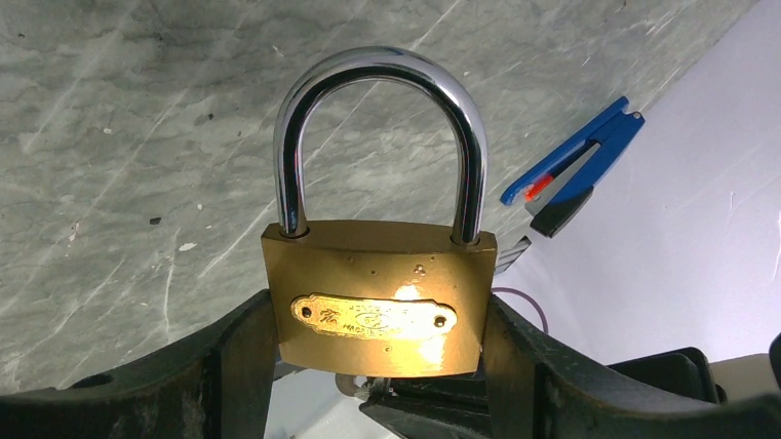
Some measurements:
1. Which is nearer to the camera, would you say: the brass padlock @ 380,284 or the steel shackle @ 377,62?
The steel shackle.
